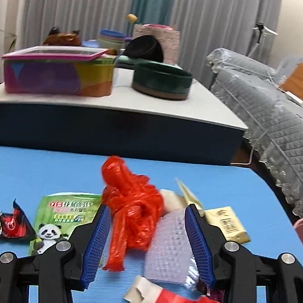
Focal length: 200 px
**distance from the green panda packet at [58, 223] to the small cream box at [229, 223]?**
238 mm

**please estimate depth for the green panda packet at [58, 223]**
228 mm

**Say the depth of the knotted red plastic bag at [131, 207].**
216 mm

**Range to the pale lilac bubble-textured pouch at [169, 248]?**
194 mm

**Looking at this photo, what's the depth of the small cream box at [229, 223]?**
260 mm

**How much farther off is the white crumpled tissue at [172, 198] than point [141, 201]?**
64 mm

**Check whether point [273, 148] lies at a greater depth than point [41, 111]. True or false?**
true

